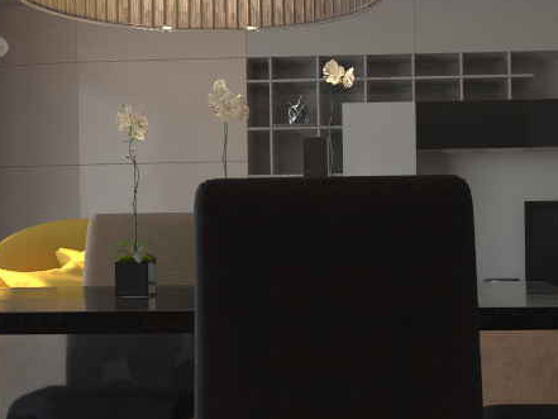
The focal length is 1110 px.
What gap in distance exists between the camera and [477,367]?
1497 mm

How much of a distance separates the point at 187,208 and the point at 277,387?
609cm

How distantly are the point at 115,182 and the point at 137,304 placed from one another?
5567mm

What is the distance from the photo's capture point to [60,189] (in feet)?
25.3

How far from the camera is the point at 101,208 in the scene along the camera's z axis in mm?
7645

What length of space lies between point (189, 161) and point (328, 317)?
6138 millimetres

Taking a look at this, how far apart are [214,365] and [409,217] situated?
0.34m

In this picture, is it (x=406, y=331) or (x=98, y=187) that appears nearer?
(x=406, y=331)

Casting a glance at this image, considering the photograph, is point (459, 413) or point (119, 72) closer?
point (459, 413)

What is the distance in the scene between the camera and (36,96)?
7769 millimetres

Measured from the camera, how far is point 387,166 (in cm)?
742

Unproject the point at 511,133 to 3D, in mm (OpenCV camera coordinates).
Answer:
(1549, -504, 7325)

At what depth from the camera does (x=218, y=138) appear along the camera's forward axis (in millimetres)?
7560

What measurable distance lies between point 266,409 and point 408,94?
6413 millimetres

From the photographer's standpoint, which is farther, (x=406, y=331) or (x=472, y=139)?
(x=472, y=139)

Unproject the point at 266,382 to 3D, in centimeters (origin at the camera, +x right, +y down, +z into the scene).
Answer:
(-2, 24, 152)

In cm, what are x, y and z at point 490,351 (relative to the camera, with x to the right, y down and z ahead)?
(77, 52, 400)

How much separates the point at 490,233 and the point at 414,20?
1.56m

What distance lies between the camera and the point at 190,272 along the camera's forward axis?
3365 mm

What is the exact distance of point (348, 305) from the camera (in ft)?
4.88

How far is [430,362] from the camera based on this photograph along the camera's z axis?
1490 millimetres
